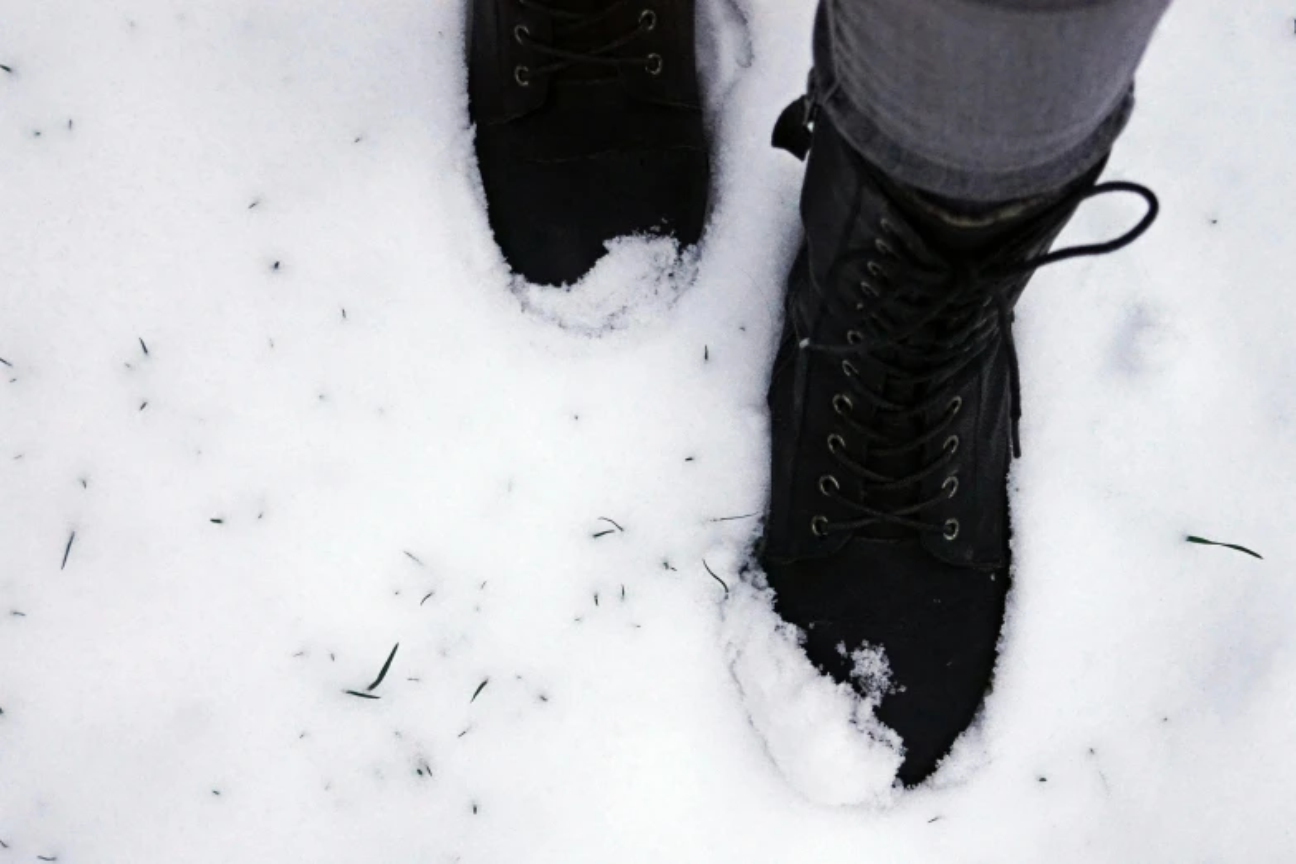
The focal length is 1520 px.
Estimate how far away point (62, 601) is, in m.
0.712
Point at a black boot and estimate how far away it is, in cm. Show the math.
Location: (902, 432)
Edge pixels: (902, 780), (912, 194)
Apparent size = √((912 − 902)² + (780 − 194)²) = 586 px
Physical size ≈ 24.9 cm
Distance from the camera = focal length × physical size ÷ apparent size = 1520 × 24.9 ÷ 586 = 64.6 cm
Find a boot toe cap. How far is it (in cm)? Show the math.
Location: (906, 631)
Edge pixels: (820, 560), (979, 707)
Apparent size = √((979 − 820)² + (707 − 560)²) = 217 px
Physical size ≈ 9.6 cm
Distance from the camera = focal length × physical size ÷ apparent size = 1520 × 9.6 ÷ 217 = 67.2 cm
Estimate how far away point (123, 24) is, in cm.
72.7
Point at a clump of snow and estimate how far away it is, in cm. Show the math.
Location: (808, 709)
Edge pixels: (727, 601), (879, 805)
Apparent size = √((879 − 727)² + (805 − 601)²) = 254 px
Physical size ≈ 11.3 cm
Distance from the camera = focal length × physical size ÷ apparent size = 1520 × 11.3 ÷ 254 = 67.6 cm
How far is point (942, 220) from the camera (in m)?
0.536
